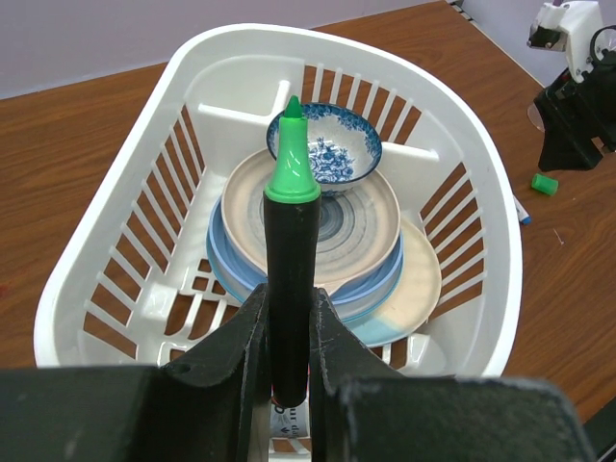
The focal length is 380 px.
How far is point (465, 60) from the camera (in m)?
0.689
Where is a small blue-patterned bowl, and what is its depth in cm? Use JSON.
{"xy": [345, 146], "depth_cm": 43.1}
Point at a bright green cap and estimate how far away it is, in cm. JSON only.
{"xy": [546, 185], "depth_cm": 54.0}
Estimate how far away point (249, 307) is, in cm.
11.7
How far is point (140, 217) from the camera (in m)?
0.320
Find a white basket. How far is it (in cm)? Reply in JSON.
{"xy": [116, 288], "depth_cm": 29.9}
